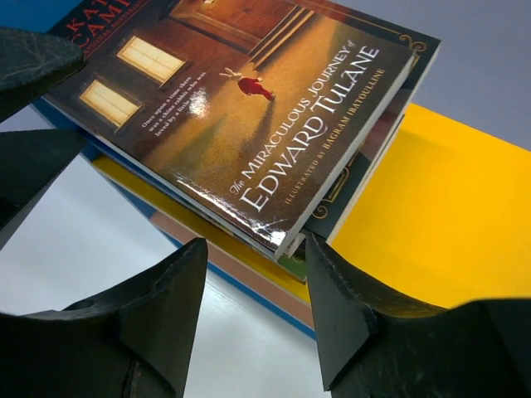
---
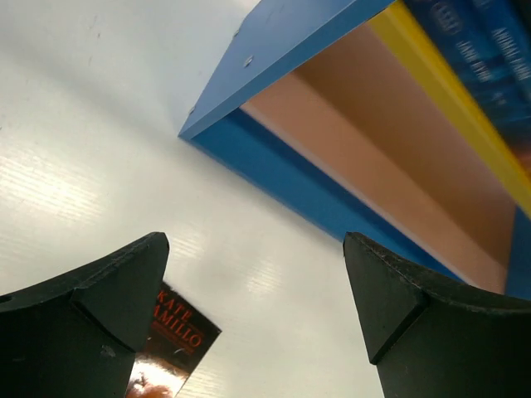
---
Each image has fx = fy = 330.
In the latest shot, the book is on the right.
